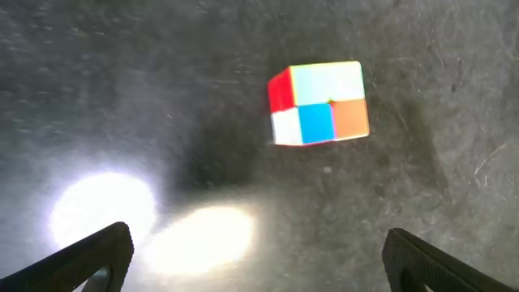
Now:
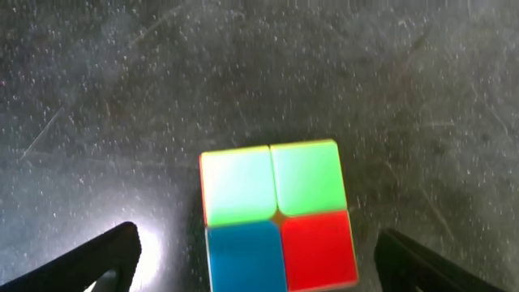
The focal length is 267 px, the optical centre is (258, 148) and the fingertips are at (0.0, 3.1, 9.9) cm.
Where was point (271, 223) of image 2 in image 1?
[327, 104]
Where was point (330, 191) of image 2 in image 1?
[356, 88]
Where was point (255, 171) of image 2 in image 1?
[320, 76]
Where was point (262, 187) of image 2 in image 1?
[323, 86]
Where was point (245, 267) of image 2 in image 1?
[316, 126]
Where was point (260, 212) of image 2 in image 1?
[322, 98]
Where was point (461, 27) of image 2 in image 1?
out of view
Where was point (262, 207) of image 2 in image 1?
[323, 96]
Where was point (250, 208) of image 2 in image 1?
[317, 97]
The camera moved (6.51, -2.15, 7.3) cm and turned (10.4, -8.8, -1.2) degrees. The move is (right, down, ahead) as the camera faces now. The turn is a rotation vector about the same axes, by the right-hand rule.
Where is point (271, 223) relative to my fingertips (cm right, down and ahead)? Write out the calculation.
Same point in image 1: (327, 104)
Lens distortion: small
With the camera's turn undone = (327, 104) rotated by (-10.4, 8.8, 1.2) degrees = (372, 154)
Parallax in x = 372 - 271 = 101 px
Pixels from centre = 372 - 258 = 114 px
Depth = (focal length * move right - pixels from centre * move ahead) / parallax = (267 * 6.51 - 114 * 7.3) / 101 = (1738.17 - 832.2) / 101 = 905.97 / 101 = 9.0 cm
Right of the camera = (x - centre x) * depth / focal length = (271 - 258) * 9.0 / 267 = 0.4 cm
Down from the camera = (y - centre y) * depth / focal length = (223 - 148) * 9.0 / 267 = 2.5 cm
Offset = (right, down, depth) - fingertips = (0.4, 2.5, 9.0) - (0.0, 3.1, 9.9) = (0.4, -0.6, -0.9) cm
Between the fingers? yes
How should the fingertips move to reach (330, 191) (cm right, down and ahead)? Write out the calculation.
Same point in image 1: (356, 88)
Lens distortion: small
With the camera's turn undone = (356, 88) rotated by (-10.4, 8.8, 1.2) degrees = (404, 138)
Parallax in x = 404 - 330 = 74 px
Pixels from centre = 404 - 258 = 146 px
Depth = (focal length * move right - pixels from centre * move ahead) / parallax = (267 * 6.51 - 146 * 7.3) / 74 = (1738.17 - 1065.8) / 74 = 672.37 / 74 = 9.1 cm
Right of the camera = (x - centre x) * depth / focal length = (330 - 258) * 9.1 / 267 = 2.5 cm
Down from the camera = (y - centre y) * depth / focal length = (191 - 148) * 9.1 / 267 = 1.5 cm
Offset = (right, down, depth) - fingertips = (2.5, 1.5, 9.1) - (0.0, 3.1, 9.9) = (2.5, -1.6, -0.8) cm
Between the fingers? no
